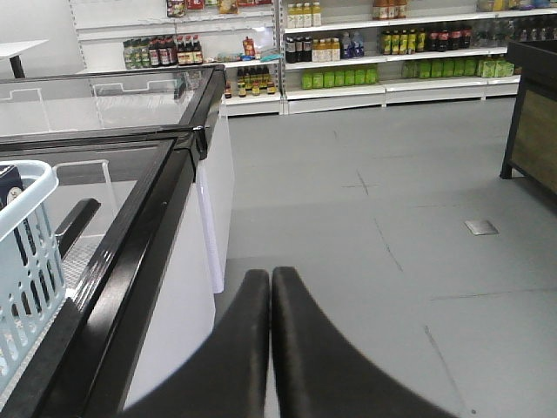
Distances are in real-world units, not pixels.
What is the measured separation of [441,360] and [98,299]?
125.8 cm

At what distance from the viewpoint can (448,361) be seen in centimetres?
139.3

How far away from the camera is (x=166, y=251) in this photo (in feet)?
2.162

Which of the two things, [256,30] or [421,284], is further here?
[256,30]

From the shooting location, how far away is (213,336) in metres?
0.083

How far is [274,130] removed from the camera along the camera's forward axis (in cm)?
357.1

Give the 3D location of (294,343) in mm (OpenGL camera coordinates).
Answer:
(5, -28, -80)

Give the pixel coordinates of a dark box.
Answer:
[10, 185]

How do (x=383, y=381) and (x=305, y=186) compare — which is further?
(x=305, y=186)

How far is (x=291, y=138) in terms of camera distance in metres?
3.367

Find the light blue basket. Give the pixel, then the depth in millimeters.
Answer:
(28,262), 412 millimeters

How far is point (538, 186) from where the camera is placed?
2.397 m

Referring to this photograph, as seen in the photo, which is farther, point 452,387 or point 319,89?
point 319,89

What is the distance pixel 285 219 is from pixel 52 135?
139.2 centimetres

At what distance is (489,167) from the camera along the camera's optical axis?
8.739 feet

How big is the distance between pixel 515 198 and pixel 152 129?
2028mm

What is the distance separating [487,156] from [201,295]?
96.33 inches

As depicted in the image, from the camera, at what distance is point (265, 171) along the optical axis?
2823 millimetres

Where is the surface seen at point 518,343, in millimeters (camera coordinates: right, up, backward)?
(826, -508, -1439)
